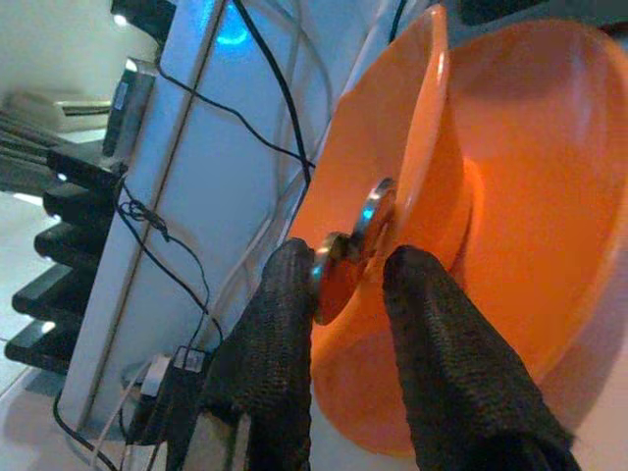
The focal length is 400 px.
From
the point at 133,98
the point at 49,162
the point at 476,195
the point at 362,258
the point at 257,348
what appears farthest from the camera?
the point at 49,162

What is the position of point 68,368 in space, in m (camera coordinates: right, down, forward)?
(-0.386, 0.193, 0.603)

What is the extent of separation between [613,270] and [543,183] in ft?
0.17

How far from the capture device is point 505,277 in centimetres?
14.6

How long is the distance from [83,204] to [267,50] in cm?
32.9

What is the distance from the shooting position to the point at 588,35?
0.14 metres

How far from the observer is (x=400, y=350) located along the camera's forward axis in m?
0.08

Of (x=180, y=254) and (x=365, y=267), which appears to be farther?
(x=180, y=254)

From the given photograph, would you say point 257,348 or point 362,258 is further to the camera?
point 362,258

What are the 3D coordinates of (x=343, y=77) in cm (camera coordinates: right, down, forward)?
(2.8, -19.1, 45.4)

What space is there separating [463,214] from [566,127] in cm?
5.2

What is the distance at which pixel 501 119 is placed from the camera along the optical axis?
0.598ft

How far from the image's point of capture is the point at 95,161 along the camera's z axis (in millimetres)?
503

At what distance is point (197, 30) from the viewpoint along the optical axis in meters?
0.41

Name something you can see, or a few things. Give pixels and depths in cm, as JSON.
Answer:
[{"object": "metal utensil", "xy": [356, 235], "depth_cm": 9.9}]

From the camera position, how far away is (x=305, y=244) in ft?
0.33

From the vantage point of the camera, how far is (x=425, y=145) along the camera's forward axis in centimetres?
10.2

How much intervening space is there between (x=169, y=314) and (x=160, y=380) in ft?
0.31
